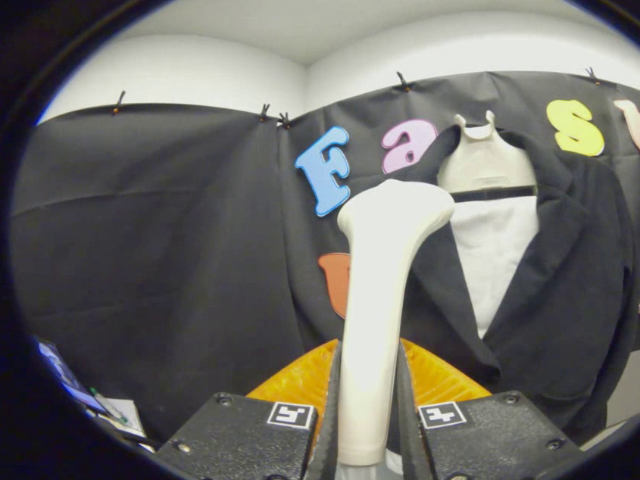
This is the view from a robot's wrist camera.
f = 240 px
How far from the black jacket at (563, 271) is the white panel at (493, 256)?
0.09 m.

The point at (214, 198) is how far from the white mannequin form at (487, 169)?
0.81 m.

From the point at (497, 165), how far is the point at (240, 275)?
0.82 m.

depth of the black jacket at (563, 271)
0.16 m.

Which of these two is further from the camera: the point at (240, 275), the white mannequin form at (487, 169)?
The point at (240, 275).

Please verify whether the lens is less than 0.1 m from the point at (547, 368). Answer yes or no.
No.

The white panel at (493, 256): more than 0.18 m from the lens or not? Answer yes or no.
Yes.

